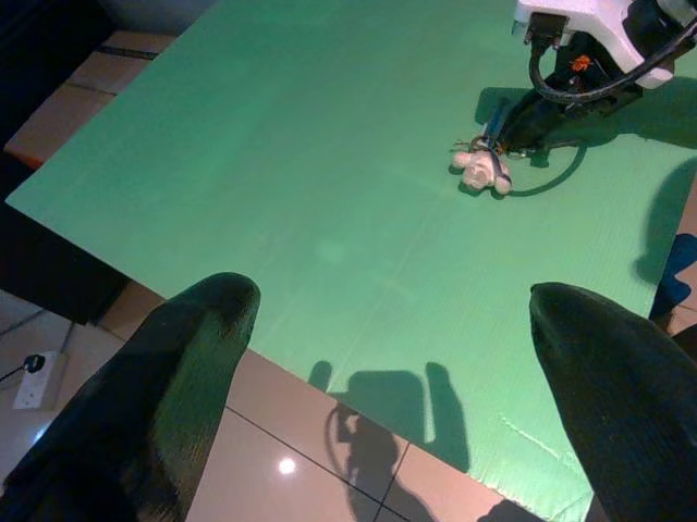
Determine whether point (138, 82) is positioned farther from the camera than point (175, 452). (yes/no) Yes.
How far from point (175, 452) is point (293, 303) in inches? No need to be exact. Around 11 inches.
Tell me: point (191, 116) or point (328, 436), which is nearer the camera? Point (191, 116).
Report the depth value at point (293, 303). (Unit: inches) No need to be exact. Around 13 inches.
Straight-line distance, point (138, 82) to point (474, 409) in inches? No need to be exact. Around 20 inches.
